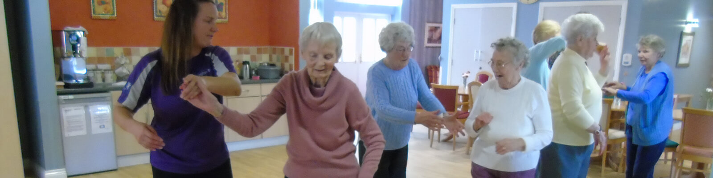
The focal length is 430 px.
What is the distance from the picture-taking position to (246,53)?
5301 millimetres

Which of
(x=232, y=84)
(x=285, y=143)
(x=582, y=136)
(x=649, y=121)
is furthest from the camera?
(x=285, y=143)

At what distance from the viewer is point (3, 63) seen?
7.06 feet

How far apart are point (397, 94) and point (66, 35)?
11.2 ft

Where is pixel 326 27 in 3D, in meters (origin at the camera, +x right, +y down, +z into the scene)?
(-0.09, -0.20, 1.37)

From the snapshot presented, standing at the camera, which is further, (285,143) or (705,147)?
(285,143)

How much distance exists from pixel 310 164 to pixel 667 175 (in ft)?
13.5

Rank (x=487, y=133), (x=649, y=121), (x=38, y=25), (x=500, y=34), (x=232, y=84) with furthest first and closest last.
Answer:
1. (x=500, y=34)
2. (x=38, y=25)
3. (x=649, y=121)
4. (x=487, y=133)
5. (x=232, y=84)

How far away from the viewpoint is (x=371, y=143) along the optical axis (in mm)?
1442

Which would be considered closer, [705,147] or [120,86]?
[705,147]

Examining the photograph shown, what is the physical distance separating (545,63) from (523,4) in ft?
13.5

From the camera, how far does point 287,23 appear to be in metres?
5.13

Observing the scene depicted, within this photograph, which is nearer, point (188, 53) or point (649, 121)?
point (188, 53)

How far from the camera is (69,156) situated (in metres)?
3.79

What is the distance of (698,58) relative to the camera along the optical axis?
7.15 meters

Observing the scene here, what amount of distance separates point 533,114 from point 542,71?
2.58 ft

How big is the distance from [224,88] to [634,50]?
5860 mm

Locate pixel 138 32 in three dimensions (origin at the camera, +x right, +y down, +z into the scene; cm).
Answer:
(-233, -61, 462)

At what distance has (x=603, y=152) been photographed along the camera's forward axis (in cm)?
395

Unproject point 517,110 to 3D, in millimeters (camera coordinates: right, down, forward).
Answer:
(681, 90, 1830)

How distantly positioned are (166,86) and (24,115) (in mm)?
3444

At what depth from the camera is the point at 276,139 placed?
16.8 ft

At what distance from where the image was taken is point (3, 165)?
2.21 m
